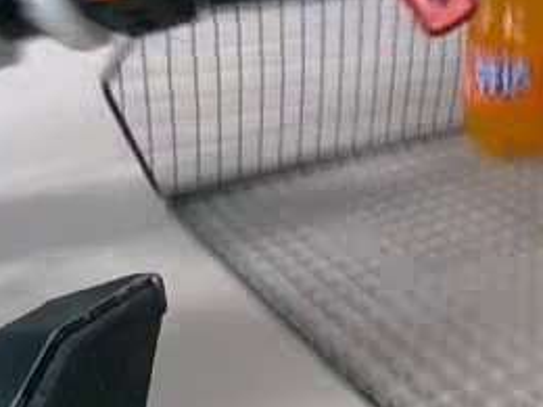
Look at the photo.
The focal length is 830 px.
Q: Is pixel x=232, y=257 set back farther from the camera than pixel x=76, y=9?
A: Yes
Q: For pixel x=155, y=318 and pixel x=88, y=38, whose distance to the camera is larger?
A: Pixel x=88, y=38
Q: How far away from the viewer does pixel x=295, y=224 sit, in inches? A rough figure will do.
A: About 16 inches
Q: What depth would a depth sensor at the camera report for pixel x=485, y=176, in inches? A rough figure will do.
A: About 18 inches
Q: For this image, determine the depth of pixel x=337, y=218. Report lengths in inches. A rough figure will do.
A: About 17 inches
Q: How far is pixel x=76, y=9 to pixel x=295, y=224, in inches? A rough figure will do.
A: About 7 inches
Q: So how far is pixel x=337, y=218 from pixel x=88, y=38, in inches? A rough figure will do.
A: About 7 inches
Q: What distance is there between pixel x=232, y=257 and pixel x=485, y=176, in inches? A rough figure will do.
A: About 6 inches
